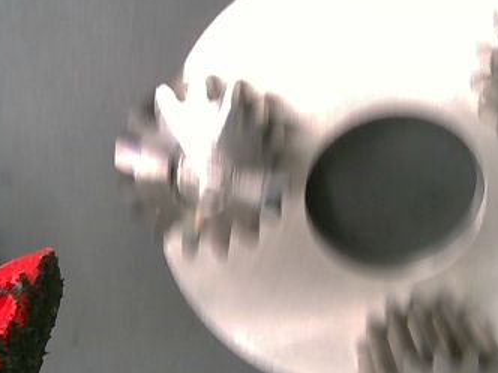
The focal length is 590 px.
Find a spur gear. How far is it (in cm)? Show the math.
Position in the image: (195, 158)
Opposite edges: (195, 82), (203, 237)
Apparent span = sqrt((203 - 195)^2 + (237 - 82)^2) = 155 px
Actual span: about 4.2 cm
Depth = focal length * actual span / apparent span = 590 * 4.2 / 155 = 16.0 cm
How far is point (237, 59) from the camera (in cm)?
16.2
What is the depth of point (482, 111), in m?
0.161
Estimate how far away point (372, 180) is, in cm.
17.2
